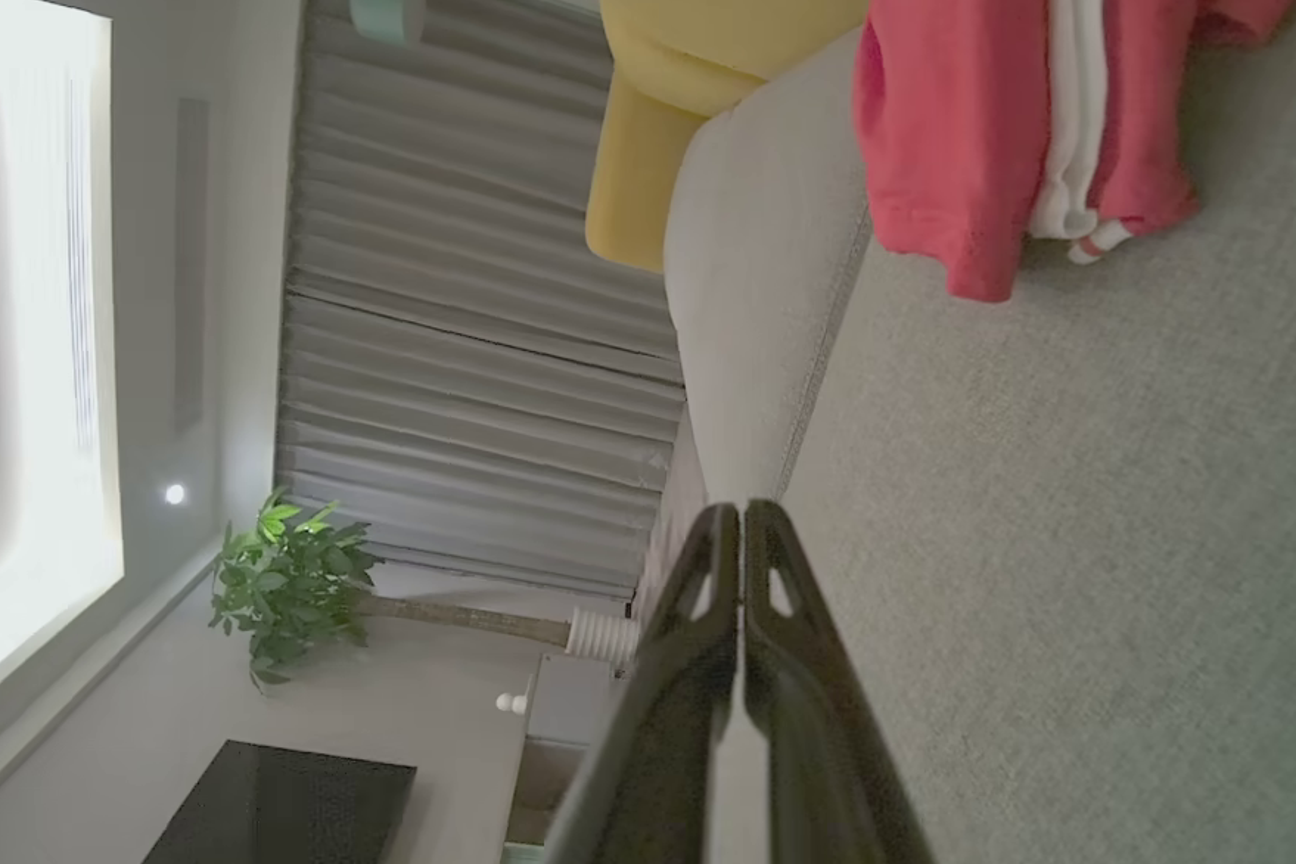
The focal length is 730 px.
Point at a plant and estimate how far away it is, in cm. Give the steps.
Position in the image: (291, 566)
Opposite edges: (277, 683), (305, 517)
Apparent size = √((305 − 277)² + (683 − 517)²) = 168 px
Real size ≈ 74.0 cm
Depth = focal length × real size ÷ apparent size = 730 × 74.0 ÷ 168 = 321.5 cm
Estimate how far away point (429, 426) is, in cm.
383.4
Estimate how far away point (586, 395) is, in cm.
385.9
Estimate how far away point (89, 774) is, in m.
2.50
